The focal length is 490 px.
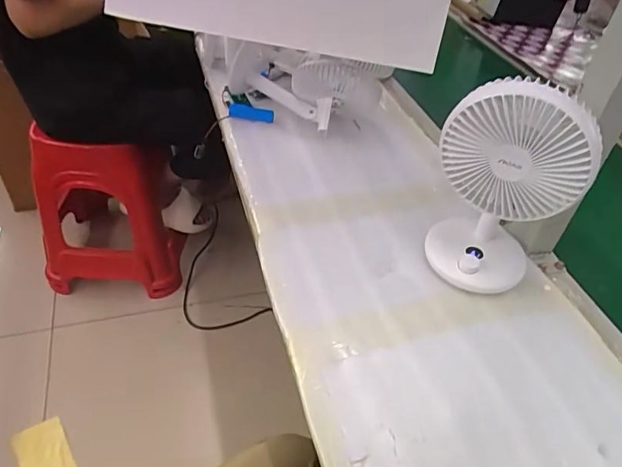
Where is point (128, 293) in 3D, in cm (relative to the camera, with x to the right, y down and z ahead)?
(-54.8, 18.2, 148.9)

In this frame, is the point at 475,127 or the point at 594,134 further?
the point at 475,127

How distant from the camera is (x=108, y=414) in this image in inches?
55.63

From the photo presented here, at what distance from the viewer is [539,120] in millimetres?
378

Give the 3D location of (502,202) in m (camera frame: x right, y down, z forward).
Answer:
(0.176, -0.029, 0.445)

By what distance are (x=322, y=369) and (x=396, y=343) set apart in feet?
0.25

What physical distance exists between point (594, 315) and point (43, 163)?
1.34 meters

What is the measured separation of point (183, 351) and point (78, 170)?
1.898 feet

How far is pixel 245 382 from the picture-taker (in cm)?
138.6

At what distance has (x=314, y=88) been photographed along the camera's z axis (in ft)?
2.25

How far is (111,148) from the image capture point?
1241 mm

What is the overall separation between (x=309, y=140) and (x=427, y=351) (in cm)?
44.8

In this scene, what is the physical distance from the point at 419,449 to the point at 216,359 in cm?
112.0

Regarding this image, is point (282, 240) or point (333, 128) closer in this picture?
point (282, 240)

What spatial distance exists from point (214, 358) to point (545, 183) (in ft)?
3.90

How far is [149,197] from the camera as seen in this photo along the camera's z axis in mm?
1393

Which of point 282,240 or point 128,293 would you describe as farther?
point 128,293

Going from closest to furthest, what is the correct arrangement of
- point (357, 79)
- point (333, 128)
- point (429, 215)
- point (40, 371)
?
point (429, 215) < point (357, 79) < point (333, 128) < point (40, 371)

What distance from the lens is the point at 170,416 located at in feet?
4.62

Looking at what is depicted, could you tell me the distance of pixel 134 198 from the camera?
137.0 centimetres

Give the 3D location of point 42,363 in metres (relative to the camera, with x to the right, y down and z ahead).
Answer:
(-0.767, 0.372, 1.418)

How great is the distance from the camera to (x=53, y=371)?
56.27 inches

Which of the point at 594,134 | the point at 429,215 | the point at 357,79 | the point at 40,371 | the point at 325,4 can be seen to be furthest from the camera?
the point at 40,371
